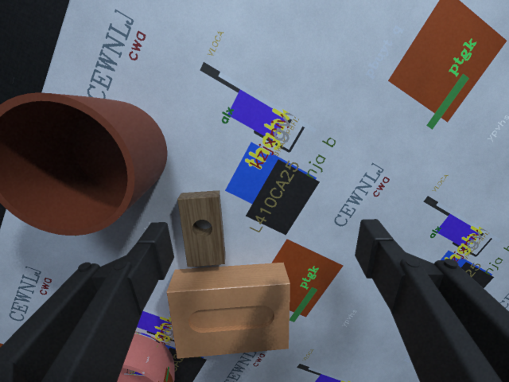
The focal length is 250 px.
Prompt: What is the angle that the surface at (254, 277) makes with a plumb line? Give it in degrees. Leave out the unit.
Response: 0

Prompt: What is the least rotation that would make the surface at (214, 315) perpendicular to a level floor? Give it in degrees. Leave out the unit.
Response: 90

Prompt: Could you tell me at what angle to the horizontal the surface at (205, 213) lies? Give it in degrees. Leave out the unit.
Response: 0

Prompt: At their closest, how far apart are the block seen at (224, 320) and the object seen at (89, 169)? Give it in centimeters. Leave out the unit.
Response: 8.0

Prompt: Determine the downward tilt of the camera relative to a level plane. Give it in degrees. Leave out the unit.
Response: 72

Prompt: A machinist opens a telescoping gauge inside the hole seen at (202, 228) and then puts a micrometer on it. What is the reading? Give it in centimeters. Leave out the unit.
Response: 1.6

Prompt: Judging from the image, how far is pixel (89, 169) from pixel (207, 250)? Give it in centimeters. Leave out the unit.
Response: 11.4

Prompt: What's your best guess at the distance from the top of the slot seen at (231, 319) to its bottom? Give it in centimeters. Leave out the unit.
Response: 0.4

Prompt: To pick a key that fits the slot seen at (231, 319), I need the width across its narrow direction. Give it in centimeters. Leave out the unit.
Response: 2.5

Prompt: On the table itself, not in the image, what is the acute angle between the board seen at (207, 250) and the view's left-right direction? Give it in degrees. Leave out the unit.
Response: 87

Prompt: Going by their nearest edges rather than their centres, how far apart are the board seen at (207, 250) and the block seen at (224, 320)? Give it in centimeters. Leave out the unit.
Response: 1.2

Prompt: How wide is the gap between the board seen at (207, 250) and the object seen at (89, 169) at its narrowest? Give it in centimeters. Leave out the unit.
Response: 2.1

